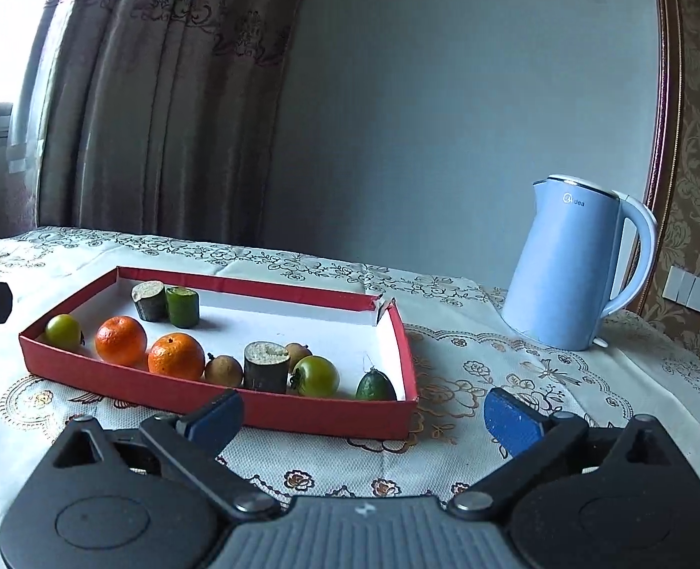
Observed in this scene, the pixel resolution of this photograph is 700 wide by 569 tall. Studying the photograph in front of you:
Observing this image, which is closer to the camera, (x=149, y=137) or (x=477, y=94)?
(x=149, y=137)

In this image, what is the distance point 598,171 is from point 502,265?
412mm

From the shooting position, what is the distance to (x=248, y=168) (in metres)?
1.272

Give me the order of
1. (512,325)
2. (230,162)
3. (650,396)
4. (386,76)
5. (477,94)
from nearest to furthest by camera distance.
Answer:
(650,396), (512,325), (477,94), (386,76), (230,162)

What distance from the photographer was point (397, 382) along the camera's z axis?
29.3 centimetres

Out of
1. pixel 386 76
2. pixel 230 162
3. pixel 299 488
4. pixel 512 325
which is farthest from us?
pixel 230 162

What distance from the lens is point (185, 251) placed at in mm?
573

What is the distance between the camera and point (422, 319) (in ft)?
1.537

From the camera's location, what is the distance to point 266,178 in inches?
51.91

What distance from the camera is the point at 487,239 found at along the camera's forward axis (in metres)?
1.042

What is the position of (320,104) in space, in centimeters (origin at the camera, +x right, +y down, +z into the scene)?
(-10.5, -62.1, 118.6)

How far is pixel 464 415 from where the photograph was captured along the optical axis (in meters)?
0.283

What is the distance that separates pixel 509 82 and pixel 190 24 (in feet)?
3.018

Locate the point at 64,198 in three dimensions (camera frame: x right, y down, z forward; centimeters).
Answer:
(-64.4, -20.1, 64.5)

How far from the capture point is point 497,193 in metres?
1.002

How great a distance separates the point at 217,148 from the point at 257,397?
1117mm

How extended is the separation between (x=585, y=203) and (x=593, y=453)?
1.445 feet

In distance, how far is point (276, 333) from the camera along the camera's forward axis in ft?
1.191

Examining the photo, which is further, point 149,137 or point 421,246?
point 421,246

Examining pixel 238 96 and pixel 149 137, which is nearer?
pixel 149 137

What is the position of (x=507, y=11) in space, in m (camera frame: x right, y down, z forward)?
(0.480, -0.871, 0.866)

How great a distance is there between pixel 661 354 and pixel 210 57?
1.276m

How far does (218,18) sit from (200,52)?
122 mm
